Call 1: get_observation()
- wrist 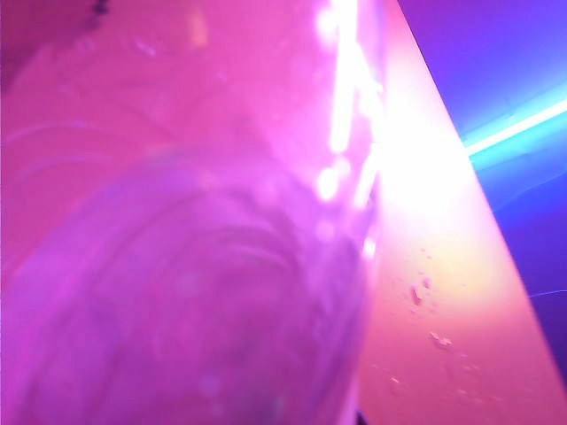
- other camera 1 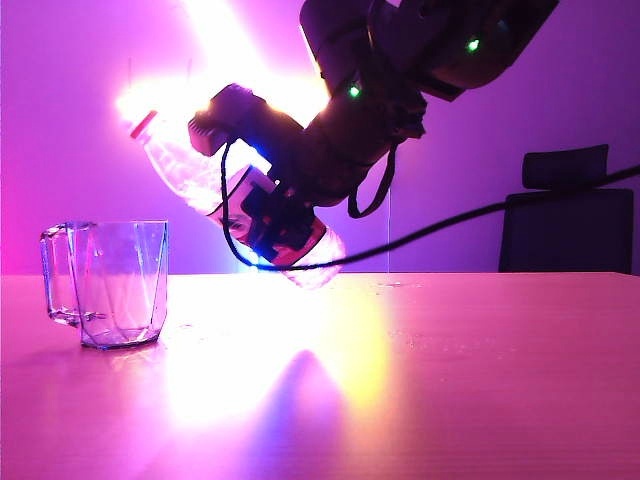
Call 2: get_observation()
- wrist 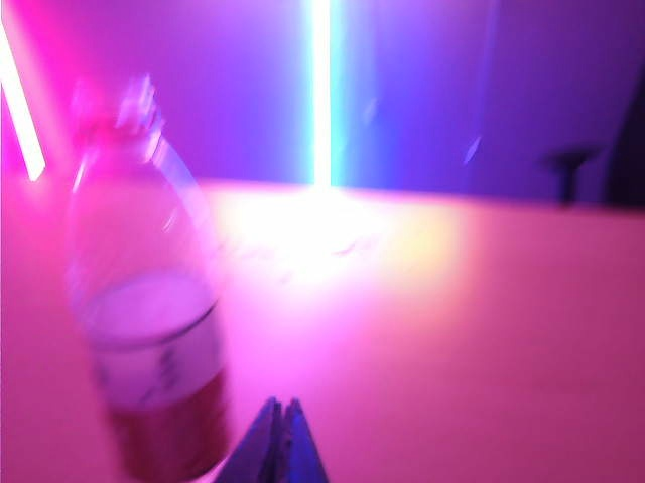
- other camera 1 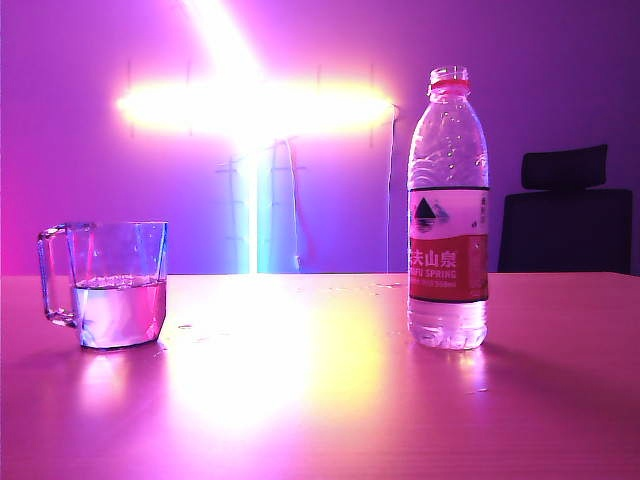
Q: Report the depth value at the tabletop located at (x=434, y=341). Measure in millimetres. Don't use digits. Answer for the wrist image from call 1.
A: Three hundred twenty-one millimetres.
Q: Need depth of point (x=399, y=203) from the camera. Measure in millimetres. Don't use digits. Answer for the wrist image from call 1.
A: Three hundred sixty-three millimetres.
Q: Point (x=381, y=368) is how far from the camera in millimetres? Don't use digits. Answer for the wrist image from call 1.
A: Two hundred seventy millimetres.
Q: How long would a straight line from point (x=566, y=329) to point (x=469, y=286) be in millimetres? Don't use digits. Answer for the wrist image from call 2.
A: One hundred millimetres.
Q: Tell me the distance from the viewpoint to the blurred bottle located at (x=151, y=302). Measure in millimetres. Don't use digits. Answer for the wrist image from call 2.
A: Two hundred six millimetres.
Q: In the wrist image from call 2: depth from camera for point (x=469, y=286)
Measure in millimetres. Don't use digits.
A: Four hundred seventy-seven millimetres.
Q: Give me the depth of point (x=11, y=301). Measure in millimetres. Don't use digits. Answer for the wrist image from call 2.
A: Four hundred seventy-six millimetres.
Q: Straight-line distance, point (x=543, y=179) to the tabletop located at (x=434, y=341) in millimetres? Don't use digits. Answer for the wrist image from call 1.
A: One thousand four hundred fourteen millimetres.
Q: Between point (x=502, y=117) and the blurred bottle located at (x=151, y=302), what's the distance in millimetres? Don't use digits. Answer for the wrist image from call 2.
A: One thousand seven hundred twenty-seven millimetres.
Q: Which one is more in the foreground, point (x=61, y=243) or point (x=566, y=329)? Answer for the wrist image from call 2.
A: Point (x=566, y=329).
